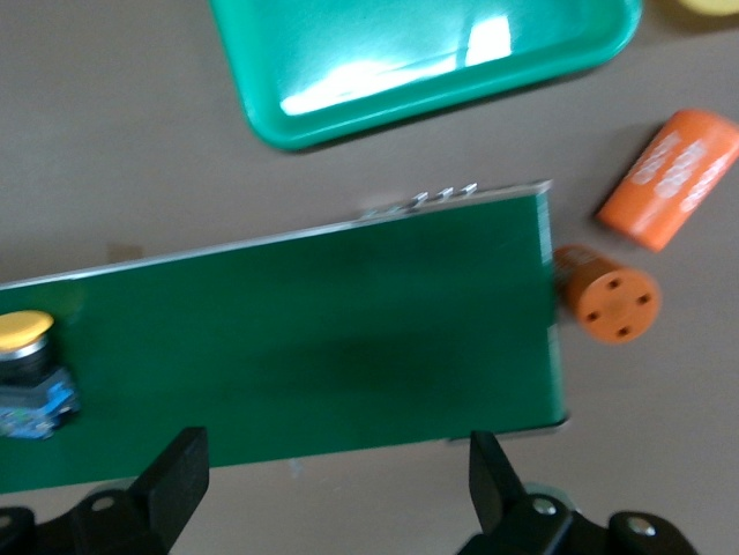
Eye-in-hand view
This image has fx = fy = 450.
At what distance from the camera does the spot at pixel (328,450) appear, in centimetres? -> Around 30.1 centimetres.
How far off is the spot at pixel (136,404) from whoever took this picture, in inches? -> Around 11.8 inches.
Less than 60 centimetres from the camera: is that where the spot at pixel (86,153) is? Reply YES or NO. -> YES.
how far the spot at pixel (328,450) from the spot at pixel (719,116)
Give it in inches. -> Around 13.7 inches.
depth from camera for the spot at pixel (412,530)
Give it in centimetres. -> Around 40.2 centimetres.
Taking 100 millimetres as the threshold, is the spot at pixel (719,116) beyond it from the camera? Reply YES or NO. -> YES.
